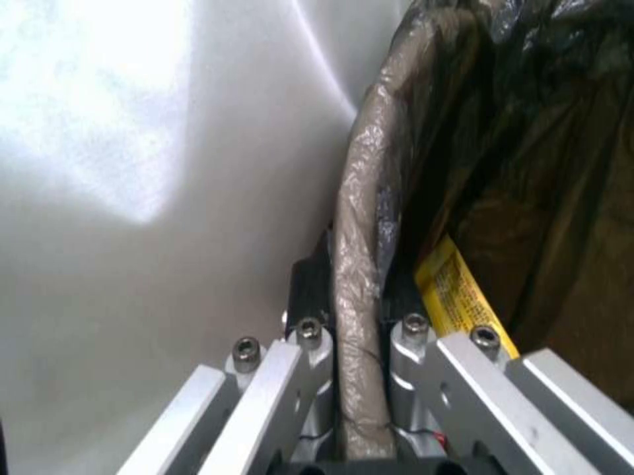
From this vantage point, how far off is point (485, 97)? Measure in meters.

0.156

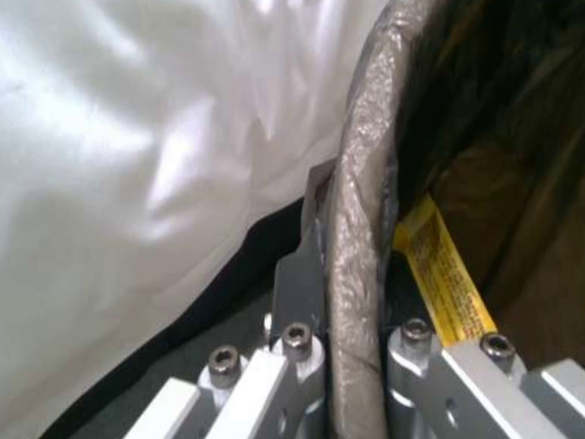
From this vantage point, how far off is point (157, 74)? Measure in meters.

0.189

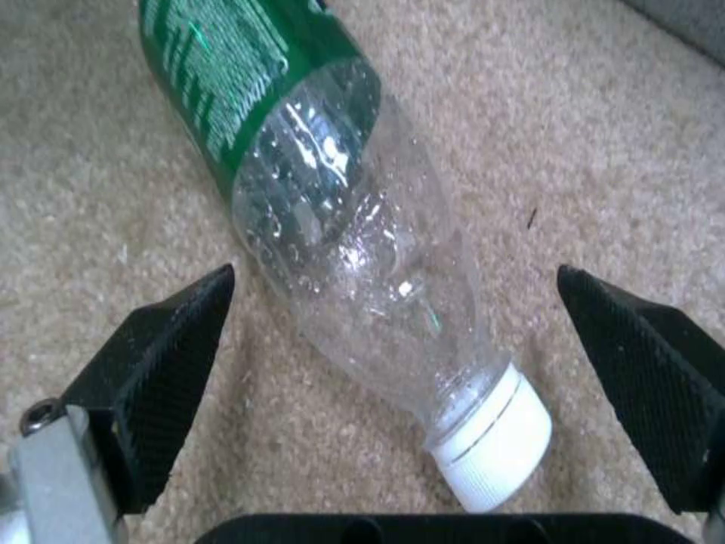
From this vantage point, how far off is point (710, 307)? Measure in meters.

0.150

